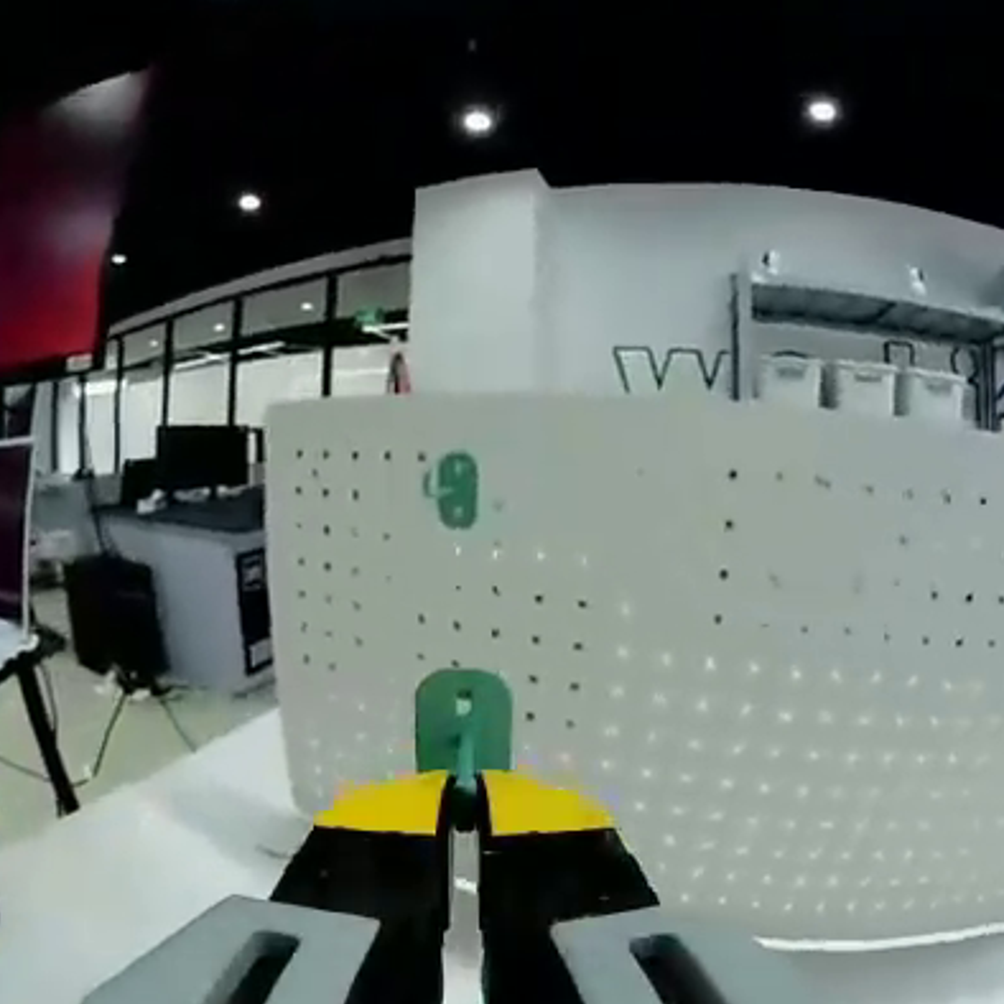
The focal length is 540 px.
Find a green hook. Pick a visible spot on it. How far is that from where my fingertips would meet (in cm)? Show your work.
Where the fingertips would meet: at (510, 742), depth ≈ 12.8 cm
Green hook: at (454, 490), depth ≈ 32.1 cm
Ahead = object depth - fingertip depth = 32.1 - 12.8 = 19.3 cm
Right of the fingertips ≈ -1.8 cm
Down from the fingertips ≈ -7.5 cm
Straight-line distance = √(ahead² + right² + down²) = √(19.3² + (-1.8)² + (-7.5)²) = 20.8 cm
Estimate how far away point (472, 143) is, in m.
2.66
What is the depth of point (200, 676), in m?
2.15
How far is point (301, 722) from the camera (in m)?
0.41
